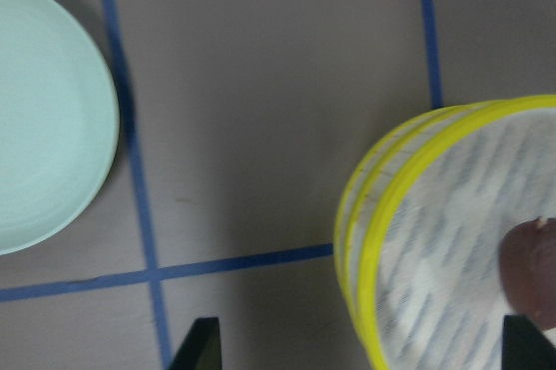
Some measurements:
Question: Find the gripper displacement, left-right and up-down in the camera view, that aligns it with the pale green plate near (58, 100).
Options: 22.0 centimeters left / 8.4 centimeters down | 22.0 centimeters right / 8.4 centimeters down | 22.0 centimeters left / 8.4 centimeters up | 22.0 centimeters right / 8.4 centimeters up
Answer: 22.0 centimeters left / 8.4 centimeters up

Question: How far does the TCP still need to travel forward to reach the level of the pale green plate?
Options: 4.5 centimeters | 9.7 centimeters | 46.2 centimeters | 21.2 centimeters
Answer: 21.2 centimeters

